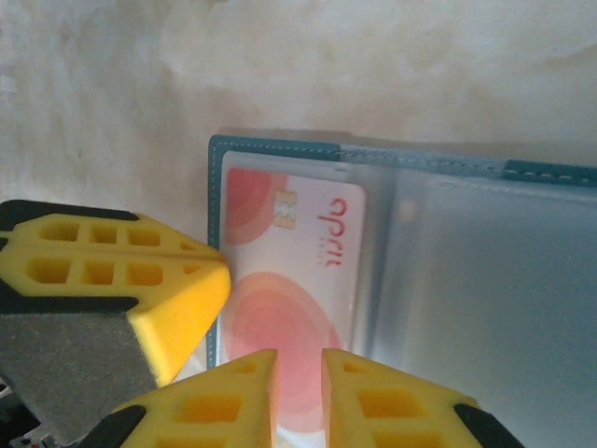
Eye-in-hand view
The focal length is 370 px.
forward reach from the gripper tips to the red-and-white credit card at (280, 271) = 32 mm
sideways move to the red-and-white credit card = left 6 mm
